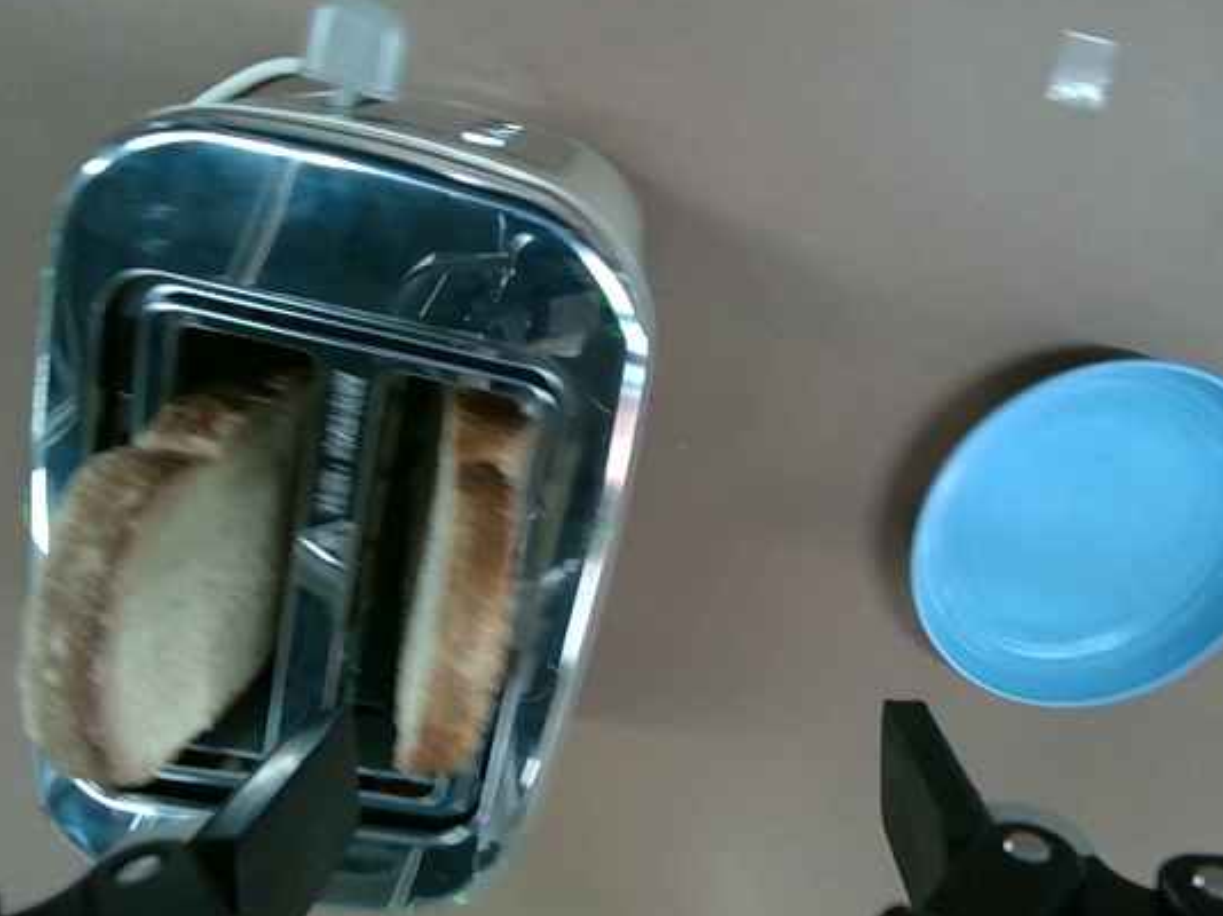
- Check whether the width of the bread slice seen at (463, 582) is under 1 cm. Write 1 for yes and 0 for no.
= 0
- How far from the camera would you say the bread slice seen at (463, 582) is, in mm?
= 221
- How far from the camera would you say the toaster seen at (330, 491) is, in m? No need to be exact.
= 0.24
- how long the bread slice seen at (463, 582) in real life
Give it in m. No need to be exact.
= 0.10
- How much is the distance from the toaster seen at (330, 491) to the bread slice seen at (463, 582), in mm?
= 47
